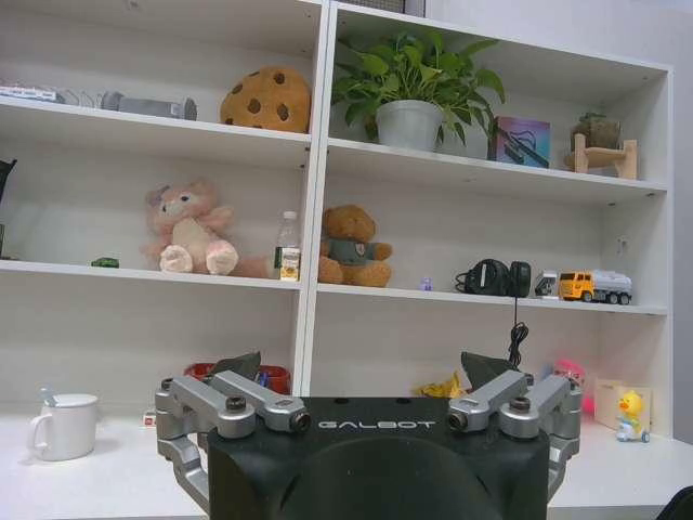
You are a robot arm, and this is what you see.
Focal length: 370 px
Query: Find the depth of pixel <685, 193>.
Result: 131.7 cm
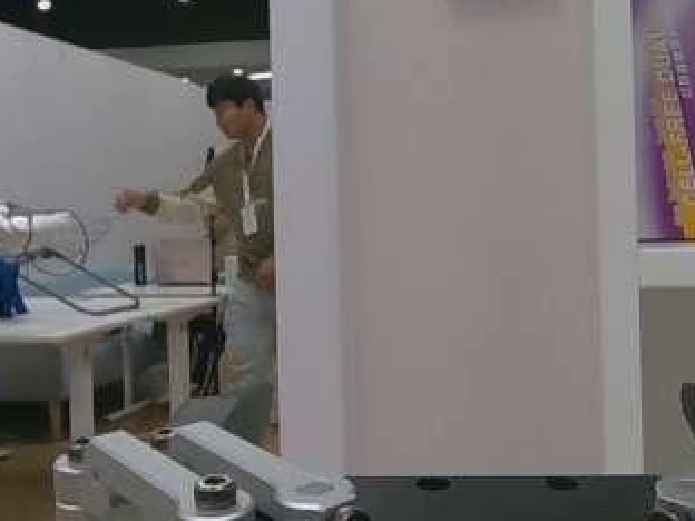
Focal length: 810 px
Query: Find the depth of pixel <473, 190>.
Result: 65.2 cm
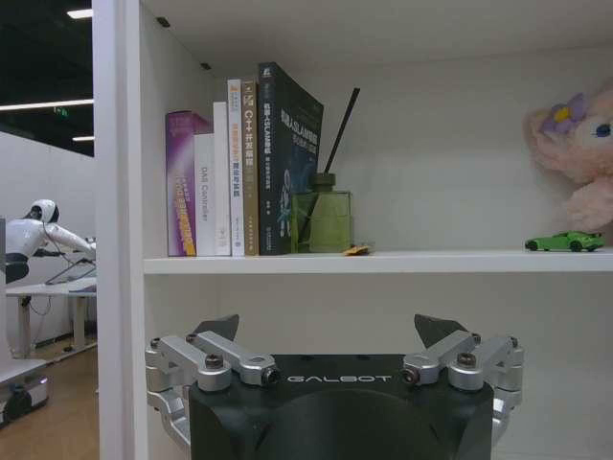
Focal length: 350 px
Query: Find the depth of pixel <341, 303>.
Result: 66.4 cm
